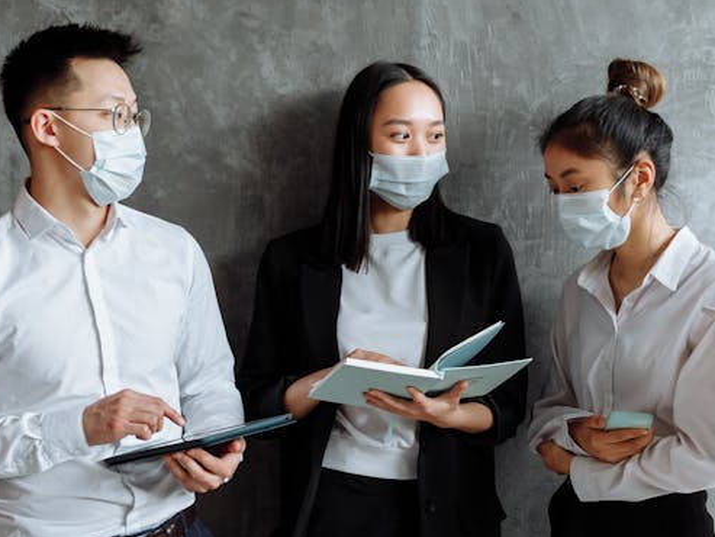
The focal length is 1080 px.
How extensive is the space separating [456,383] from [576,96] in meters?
0.82

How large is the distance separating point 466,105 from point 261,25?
529 mm

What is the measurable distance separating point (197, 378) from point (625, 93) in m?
1.08

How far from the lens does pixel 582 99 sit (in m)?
2.30

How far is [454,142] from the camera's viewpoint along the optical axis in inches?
102

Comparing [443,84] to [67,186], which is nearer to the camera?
[67,186]

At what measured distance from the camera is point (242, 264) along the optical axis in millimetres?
2705

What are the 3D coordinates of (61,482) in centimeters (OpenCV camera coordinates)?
(-56, 40, 210)

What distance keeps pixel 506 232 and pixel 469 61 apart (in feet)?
1.38

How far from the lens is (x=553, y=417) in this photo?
226cm

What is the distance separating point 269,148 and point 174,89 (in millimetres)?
270

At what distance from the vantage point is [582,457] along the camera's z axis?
7.12 ft

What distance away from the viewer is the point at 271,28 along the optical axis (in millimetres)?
2617

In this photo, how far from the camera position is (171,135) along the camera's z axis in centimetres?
268

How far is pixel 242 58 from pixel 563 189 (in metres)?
0.91

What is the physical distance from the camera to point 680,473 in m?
2.01

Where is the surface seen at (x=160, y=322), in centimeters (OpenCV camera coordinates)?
(-39, 11, 220)

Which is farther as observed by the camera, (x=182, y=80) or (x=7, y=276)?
(x=182, y=80)

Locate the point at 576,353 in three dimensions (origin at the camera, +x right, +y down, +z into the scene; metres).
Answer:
(0.46, 0.18, 2.27)

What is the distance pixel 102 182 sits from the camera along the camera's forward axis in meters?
2.12
